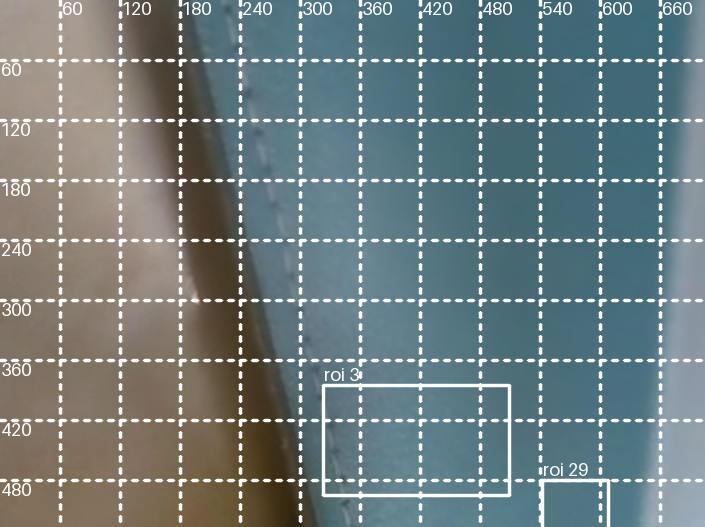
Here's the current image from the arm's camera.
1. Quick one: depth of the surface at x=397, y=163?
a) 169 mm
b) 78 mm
b)
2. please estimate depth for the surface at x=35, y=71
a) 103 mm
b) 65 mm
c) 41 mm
b)
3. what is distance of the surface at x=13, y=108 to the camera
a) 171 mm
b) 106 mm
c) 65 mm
c)
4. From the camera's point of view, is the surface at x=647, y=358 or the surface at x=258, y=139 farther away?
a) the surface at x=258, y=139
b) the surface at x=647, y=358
b)
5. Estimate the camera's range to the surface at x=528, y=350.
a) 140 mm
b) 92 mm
b)
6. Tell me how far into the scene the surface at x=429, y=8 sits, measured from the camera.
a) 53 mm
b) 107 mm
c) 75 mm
c)
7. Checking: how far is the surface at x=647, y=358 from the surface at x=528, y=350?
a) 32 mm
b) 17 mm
b)
